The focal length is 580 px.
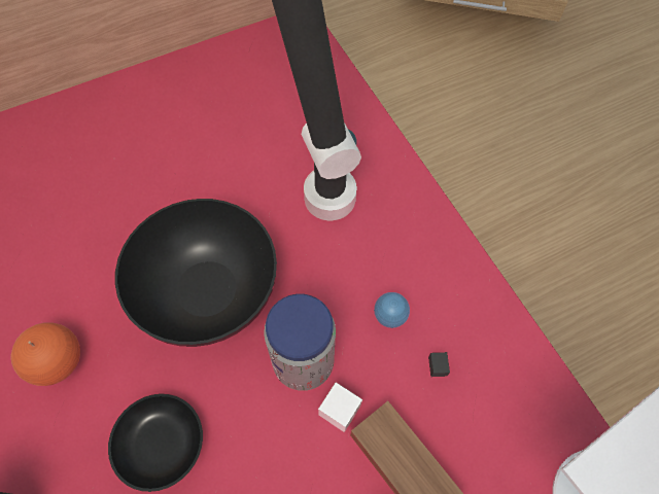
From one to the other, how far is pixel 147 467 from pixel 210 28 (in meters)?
0.65

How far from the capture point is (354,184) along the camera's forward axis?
0.76 meters

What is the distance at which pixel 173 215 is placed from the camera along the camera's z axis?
2.346ft

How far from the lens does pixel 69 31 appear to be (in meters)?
0.80

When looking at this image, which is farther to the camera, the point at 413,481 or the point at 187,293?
the point at 187,293

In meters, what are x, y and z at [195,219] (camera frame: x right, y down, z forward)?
(-0.169, -0.034, 0.729)

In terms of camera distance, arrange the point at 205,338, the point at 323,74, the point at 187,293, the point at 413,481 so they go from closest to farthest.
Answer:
the point at 323,74, the point at 413,481, the point at 205,338, the point at 187,293

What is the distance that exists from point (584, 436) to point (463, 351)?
0.16m

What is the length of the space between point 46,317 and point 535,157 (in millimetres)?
1466

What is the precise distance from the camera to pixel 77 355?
65.5cm

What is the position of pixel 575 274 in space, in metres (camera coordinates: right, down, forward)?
(0.668, 0.074, 1.576)

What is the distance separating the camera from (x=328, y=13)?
201.9 cm

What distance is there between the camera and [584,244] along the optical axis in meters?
1.62

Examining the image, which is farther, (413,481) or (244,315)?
(244,315)

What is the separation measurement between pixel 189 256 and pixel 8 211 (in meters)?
0.26

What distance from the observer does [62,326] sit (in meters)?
0.66

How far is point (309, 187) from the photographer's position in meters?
0.76

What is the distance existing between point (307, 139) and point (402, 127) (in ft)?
3.87

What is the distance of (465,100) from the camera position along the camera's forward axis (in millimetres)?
1849

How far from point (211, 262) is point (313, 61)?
318 mm

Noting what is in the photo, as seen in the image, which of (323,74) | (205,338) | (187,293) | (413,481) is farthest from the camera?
(187,293)

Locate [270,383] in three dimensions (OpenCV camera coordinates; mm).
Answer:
(-69, 159, 674)
